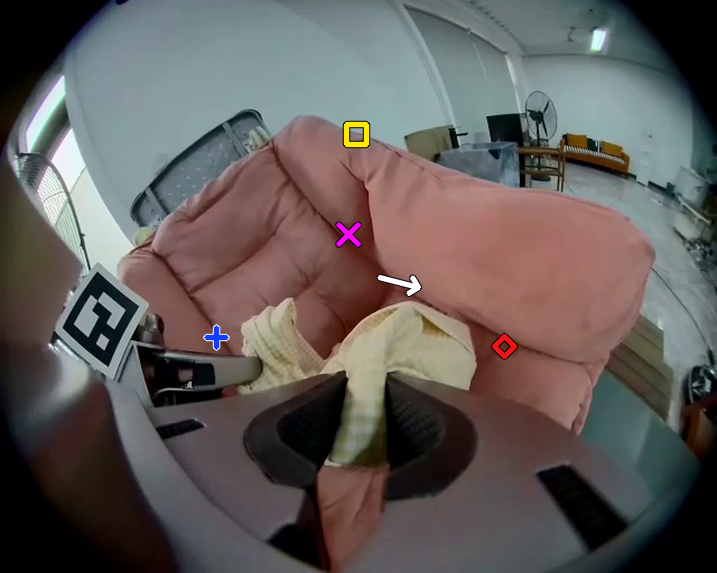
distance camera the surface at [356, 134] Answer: 279 mm
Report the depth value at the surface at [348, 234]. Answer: 352 mm
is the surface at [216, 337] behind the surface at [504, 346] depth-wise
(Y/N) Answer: Y
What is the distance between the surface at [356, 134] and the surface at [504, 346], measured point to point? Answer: 453 mm
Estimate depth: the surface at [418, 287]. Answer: 271 mm
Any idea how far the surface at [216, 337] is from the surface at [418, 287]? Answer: 413 mm
